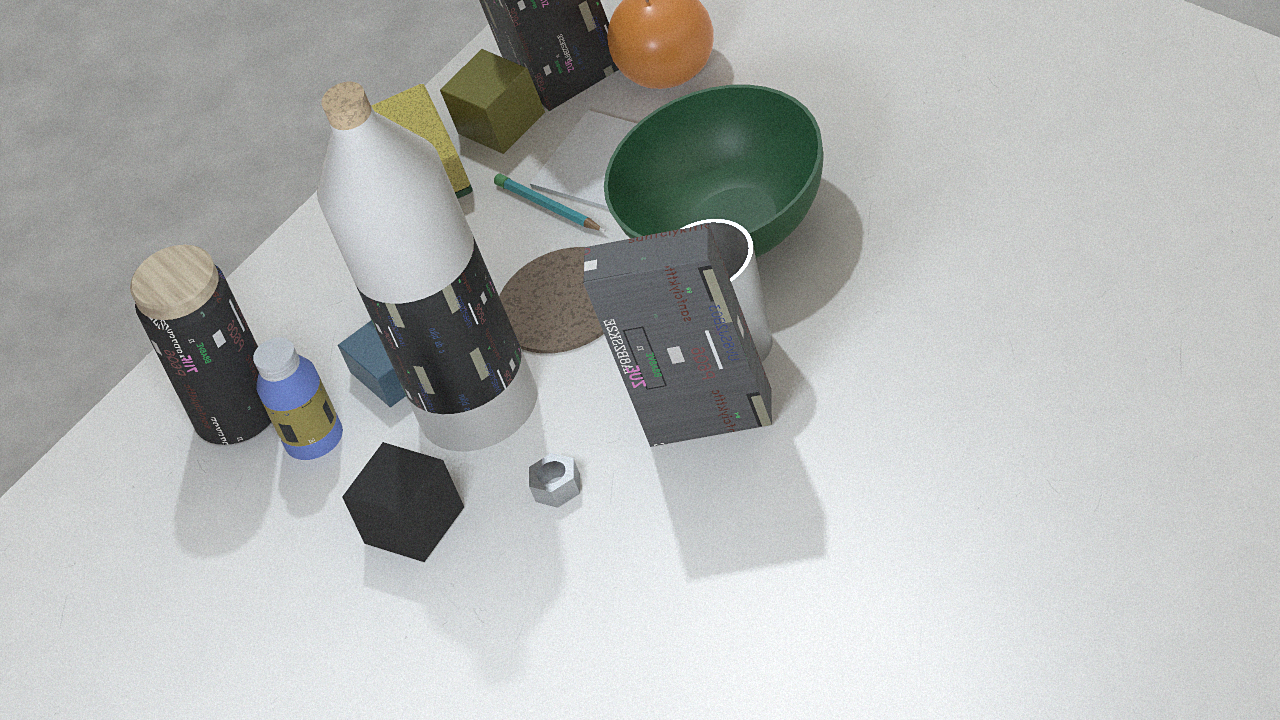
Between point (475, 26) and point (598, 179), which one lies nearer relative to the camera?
point (598, 179)

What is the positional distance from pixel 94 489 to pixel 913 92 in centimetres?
66.1

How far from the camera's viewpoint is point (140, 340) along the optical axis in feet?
15.71

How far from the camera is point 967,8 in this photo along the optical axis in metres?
3.73

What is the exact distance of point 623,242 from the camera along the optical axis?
3.41 metres

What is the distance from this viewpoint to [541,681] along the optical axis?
3.39m

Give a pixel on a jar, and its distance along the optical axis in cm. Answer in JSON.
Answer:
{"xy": [201, 342], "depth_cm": 354.4}

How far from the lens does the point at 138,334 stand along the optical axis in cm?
479.4

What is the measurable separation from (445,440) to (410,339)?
10.8cm

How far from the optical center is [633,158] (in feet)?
11.96

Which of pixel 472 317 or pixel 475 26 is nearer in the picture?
pixel 472 317

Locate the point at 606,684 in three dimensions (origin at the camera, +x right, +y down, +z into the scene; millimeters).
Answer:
(-22, 217, 3373)

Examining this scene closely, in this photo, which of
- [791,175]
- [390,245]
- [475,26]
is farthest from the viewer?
[475,26]

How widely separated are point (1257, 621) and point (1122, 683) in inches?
3.79

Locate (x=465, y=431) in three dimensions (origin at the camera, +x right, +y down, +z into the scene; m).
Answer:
(-0.122, 0.050, 3.541)

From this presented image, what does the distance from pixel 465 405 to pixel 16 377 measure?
136.2 cm

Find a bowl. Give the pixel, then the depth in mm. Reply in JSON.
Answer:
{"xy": [718, 165], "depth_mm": 3667}

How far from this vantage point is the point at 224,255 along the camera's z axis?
15.867 feet

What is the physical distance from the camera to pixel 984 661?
3.30 m
